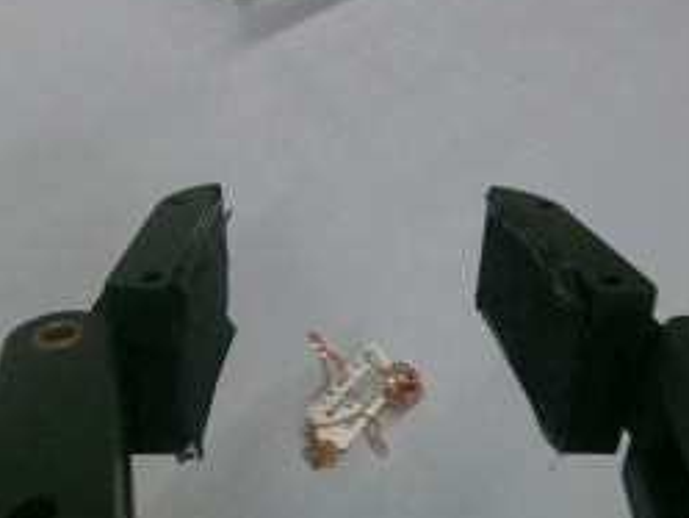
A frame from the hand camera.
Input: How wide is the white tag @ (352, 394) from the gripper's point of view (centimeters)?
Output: My estimate is 1.6 cm.
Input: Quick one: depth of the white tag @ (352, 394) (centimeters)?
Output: The camera is 17.3 cm from the white tag @ (352, 394).
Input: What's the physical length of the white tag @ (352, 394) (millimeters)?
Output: 31 mm, roughly.
